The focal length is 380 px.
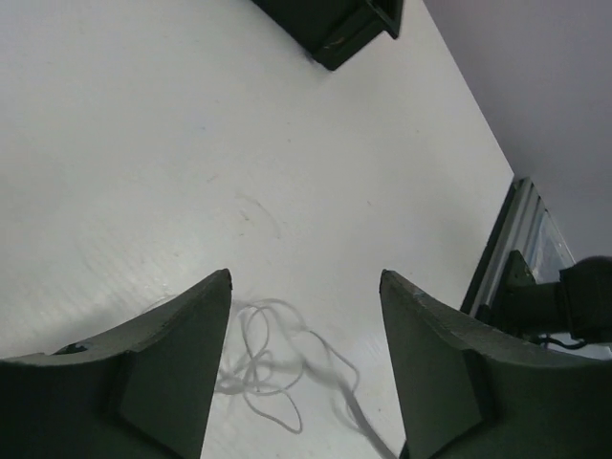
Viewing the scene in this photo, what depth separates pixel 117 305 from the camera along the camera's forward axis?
0.200 m

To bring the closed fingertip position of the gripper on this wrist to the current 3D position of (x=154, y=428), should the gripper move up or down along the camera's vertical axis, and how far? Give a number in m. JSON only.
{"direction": "down", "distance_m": 0.024}

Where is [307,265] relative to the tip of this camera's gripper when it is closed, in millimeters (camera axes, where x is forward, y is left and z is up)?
(143, -1, -6)

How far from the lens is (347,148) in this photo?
36.2 centimetres

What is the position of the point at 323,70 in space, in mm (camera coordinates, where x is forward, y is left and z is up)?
(367, -15, 162)

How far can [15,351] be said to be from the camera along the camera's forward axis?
0.552ft

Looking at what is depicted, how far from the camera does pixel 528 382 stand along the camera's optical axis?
50 mm

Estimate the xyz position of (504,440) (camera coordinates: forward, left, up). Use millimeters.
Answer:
(61, -32, -34)

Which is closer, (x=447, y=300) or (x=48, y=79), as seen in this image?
(x=48, y=79)

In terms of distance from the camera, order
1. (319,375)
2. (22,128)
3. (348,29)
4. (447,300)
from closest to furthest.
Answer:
(22,128) < (319,375) < (348,29) < (447,300)

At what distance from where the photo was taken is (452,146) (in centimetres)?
51.3

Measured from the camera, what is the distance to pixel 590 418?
0.044 meters

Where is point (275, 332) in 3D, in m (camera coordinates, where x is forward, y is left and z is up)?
(0.259, 0.023, -0.067)

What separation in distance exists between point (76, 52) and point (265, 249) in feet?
0.547

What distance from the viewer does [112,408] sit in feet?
0.204

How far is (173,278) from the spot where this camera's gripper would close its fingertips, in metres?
0.108

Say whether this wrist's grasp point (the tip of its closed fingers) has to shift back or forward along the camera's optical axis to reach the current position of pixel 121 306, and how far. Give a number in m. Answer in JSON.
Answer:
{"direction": "forward", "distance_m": 0.052}

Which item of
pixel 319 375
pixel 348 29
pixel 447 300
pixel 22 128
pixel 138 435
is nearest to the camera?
pixel 138 435

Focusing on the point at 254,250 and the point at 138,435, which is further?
the point at 254,250

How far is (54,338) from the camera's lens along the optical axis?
7.03 inches

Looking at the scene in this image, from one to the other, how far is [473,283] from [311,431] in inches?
11.72

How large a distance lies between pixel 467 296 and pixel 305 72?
12.22 inches

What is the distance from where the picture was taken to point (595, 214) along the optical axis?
660mm

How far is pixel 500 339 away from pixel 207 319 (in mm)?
82

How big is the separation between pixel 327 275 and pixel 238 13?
23.0 centimetres

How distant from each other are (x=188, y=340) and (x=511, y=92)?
694mm

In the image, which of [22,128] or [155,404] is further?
[22,128]
